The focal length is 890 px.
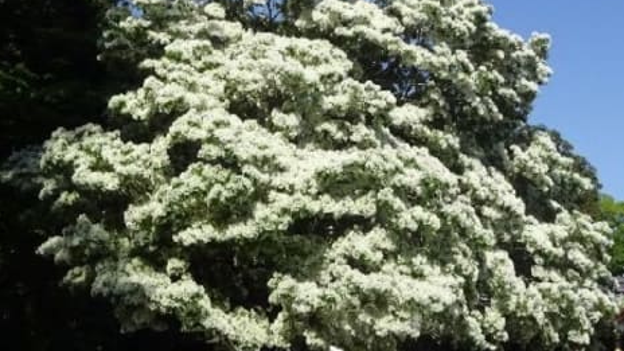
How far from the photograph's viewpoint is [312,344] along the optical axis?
16.0 metres

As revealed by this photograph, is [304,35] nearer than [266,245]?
No

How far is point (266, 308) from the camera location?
18.8 meters

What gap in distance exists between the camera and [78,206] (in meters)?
19.4

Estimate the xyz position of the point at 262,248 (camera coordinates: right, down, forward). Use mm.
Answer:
(-916, 1355, 16538)

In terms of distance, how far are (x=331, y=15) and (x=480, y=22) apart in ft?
15.0

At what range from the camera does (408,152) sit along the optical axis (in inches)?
702

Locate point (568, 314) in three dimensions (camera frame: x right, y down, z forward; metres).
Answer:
(6.07, 3.28, 20.98)

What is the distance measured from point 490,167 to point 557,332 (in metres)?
4.28

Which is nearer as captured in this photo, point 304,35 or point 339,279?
point 339,279

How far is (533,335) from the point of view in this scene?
67.0 ft

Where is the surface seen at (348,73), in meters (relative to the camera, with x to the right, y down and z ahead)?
(0.83, -2.30, 19.97)

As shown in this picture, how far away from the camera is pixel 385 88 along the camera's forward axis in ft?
70.8

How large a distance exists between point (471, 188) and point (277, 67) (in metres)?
5.38

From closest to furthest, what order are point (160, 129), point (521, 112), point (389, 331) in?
point (389, 331), point (160, 129), point (521, 112)

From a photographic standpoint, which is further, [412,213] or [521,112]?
[521,112]

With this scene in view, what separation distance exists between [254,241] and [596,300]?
981cm

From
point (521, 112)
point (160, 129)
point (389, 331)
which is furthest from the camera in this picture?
point (521, 112)

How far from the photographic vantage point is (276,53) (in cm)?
1799

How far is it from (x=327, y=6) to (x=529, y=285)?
8.01 m

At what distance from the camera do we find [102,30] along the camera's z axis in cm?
2295

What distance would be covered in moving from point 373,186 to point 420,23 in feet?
19.3

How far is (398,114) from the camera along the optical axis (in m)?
19.1
